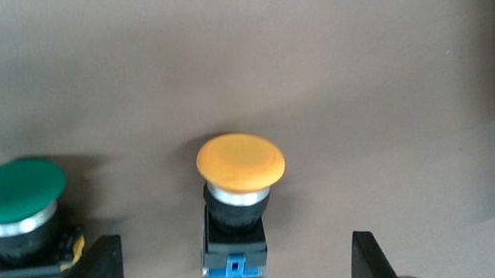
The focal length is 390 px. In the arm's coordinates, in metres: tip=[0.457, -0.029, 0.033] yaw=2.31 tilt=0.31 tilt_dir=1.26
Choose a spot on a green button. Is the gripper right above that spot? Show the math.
Green button: at (13, 213)
Going straight down, the gripper lands at: (237, 224)
Error right in the image ≈ -0.091 m
Error up in the image ≈ 0.018 m
Image right, in the arm's axes = (cos(yaw), sin(yaw)) = (cos(2.31), sin(2.31)) = (-0.674, 0.739)
Image up, in the arm's axes = (-sin(yaw), cos(yaw)) = (-0.739, -0.674)
Move = error right · image right + error up · image up = -0.091 · (-0.674, 0.739) + 0.018 · (-0.739, -0.674) = (0.048, -0.079) m
Goal = tip + move = (0.457, -0.029) + (0.048, -0.079) = (0.505, -0.108) m
Distance to move = √(0.048² + (-0.079)²) = 0.092 m
Lined up (within 0.02 m)? 0.092 ≥ 0.02, so no
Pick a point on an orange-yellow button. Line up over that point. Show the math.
Orange-yellow button: at (239, 196)
Going straight down, the gripper lands at: (237, 224)
Error right in the image ≈ 0.001 m
Error up in the image ≈ 0.018 m
Image right, in the arm's axes = (cos(yaw), sin(yaw)) = (cos(2.31), sin(2.31)) = (-0.674, 0.739)
Image up, in the arm's axes = (-sin(yaw), cos(yaw)) = (-0.739, -0.674)
Move = error right · image right + error up · image up = 0.001 · (-0.674, 0.739) + 0.018 · (-0.739, -0.674) = (-0.014, -0.011) m
Goal = tip + move = (0.457, -0.029) + (-0.014, -0.011) = (0.443, -0.040) m
Distance to move = √((-0.014)² + (-0.011)²) = 0.018 m
Lined up before moving (within 0.02 m)? 0.018 < 0.02, so yes
